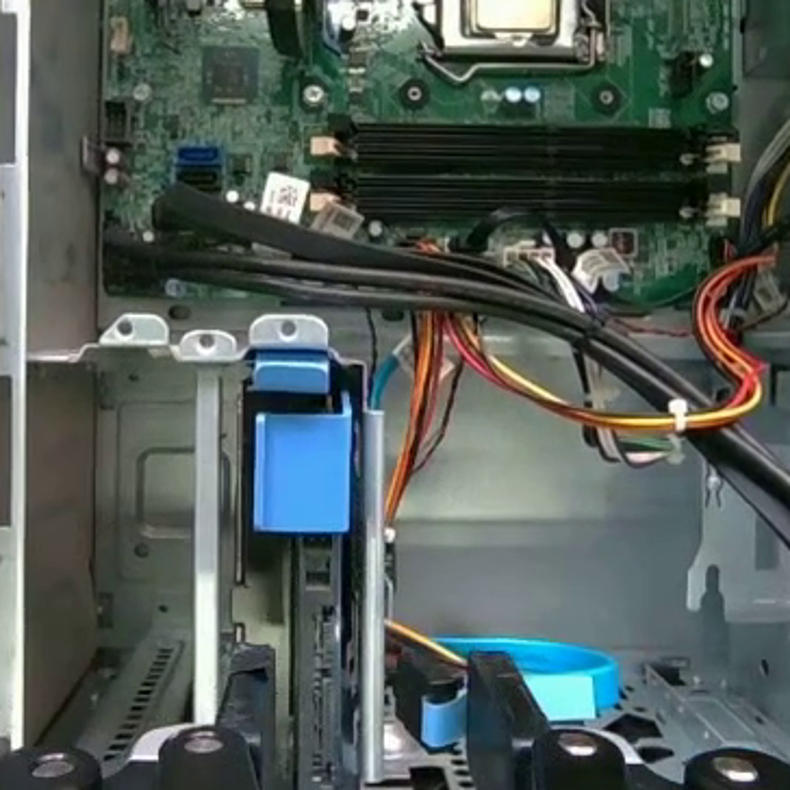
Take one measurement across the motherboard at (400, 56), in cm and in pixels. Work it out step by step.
Actual size ≈ 24.6 cm
Edge pixels: (107, 56), (732, 56)
Apparent size = 732 - 107 = 625 px
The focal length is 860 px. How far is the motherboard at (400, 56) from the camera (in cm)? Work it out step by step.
Distance = focal length * actual size / apparent size = 860 * 24.6 / 625 = 33.8 cm
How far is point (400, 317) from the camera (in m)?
0.340
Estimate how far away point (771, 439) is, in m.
0.307
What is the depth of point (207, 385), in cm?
19.4
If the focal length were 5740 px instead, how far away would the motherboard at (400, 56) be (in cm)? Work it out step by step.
Distance = focal length * actual size / apparent size = 5740 * 24.6 / 625 = 225.9 cm
